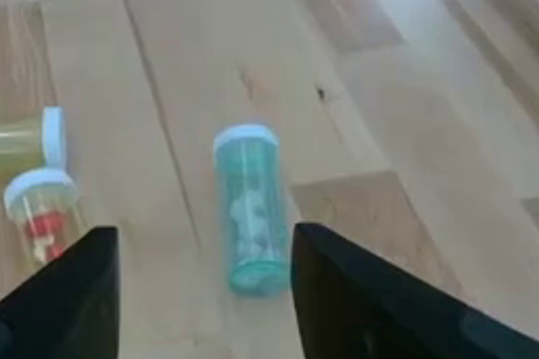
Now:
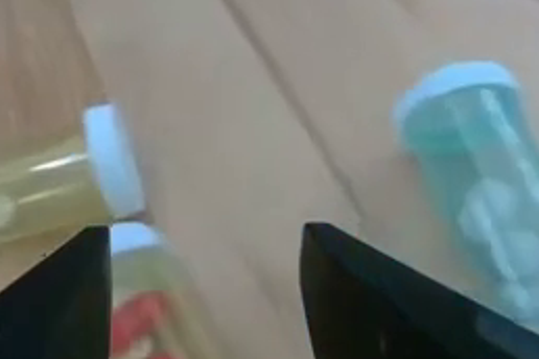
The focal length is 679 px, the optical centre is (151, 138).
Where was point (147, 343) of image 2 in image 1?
[52, 237]
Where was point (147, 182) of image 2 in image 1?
[71, 157]
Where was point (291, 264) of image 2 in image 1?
[140, 214]
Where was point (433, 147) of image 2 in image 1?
[227, 165]
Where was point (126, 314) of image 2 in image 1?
[45, 218]
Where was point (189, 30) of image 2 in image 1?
[117, 73]
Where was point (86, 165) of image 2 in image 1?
[38, 138]
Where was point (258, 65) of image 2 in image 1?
[152, 104]
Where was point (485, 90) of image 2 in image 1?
[259, 142]
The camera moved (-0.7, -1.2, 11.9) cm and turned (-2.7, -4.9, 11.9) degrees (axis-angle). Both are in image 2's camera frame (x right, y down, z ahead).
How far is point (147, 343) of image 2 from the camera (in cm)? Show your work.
In image 1: (52, 237)
Lens distortion: small
Without the rotation = (52, 237) rotated by (2.7, 4.9, -11.9) degrees = (130, 216)
Disparity in y = 216 - 343 = -127 px
Pixels from centre = 216 - 138 = 78 px
Depth = (focal length × move down - pixels from centre × move ahead) / disparity = (679 × (-1.2) - 78 × 11.9) / (-127) = (-814.8 - 928.2) / (-127) = -1743 / (-127) = 13.7 cm
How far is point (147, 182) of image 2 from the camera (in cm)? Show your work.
In image 1: (71, 157)
Lens distortion: small
Without the rotation = (71, 157) rotated by (2.7, 4.9, -11.9) degrees = (131, 135)
Disparity in y = 135 - 182 = -47 px
Pixels from centre = 135 - 138 = -3 px
Depth = (focal length × move down - pixels from centre × move ahead) / disparity = (679 × (-1.2) - (-3) × 11.9) / (-47) = (-814.8 - (-35.7)) / (-47) = -779.1 / (-47) = 16.6 cm
